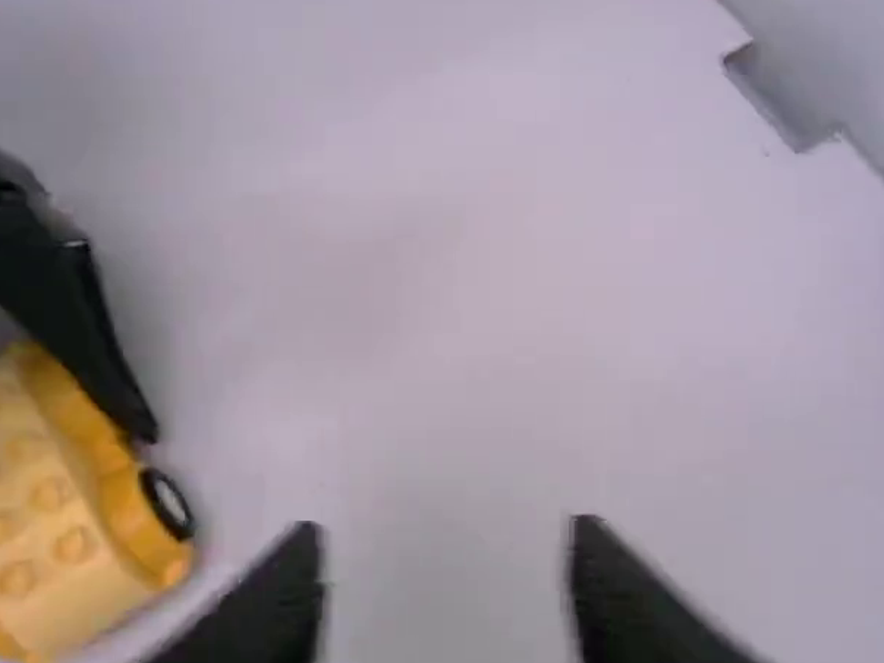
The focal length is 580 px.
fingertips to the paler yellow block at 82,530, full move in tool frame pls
106mm left, 49mm down, 53mm forward.
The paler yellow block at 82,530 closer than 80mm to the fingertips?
No.
